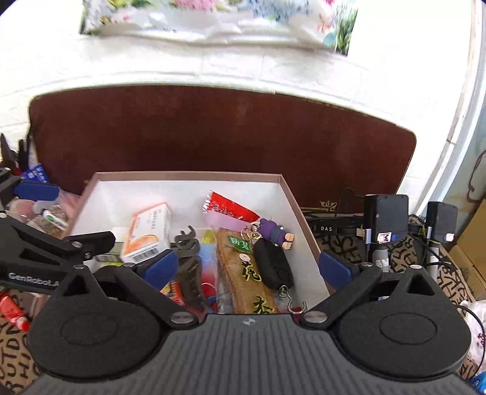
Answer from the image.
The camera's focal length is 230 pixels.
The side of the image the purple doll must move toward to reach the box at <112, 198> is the left.
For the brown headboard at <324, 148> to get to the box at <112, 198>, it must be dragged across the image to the left.
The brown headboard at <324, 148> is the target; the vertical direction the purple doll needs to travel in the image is up.
